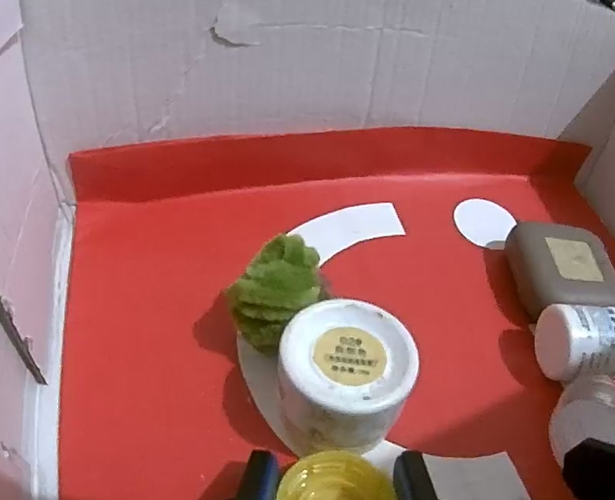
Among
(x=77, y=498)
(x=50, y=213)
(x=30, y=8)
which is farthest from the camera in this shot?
(x=50, y=213)

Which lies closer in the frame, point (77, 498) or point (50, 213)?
point (77, 498)

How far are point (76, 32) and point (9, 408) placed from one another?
12.5 cm

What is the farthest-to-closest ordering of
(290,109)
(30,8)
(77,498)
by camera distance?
(290,109), (30,8), (77,498)

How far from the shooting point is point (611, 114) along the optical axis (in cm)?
21.4

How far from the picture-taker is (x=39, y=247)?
0.499ft

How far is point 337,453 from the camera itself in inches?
4.27

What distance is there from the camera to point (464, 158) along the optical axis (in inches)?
8.87

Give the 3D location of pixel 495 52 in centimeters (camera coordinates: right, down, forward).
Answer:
(8.0, -9.1, 18.9)

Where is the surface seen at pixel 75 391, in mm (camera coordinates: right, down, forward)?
(-74, 41, 134)

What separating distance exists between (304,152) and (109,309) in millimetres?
102

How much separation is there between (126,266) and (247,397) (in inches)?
2.83

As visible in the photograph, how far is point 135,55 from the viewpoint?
0.522 ft

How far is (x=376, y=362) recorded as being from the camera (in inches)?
4.64

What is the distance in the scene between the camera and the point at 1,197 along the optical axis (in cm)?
12.2

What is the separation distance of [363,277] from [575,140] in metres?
0.148

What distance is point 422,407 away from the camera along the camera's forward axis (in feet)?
0.463

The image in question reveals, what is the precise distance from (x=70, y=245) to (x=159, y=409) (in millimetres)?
85

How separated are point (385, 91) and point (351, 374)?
12.9 cm

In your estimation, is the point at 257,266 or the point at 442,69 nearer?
the point at 257,266

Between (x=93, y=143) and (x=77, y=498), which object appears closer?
(x=77, y=498)

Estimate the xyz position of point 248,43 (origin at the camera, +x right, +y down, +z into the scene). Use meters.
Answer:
(-0.023, -0.079, 0.170)

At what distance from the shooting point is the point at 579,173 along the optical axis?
0.240 meters
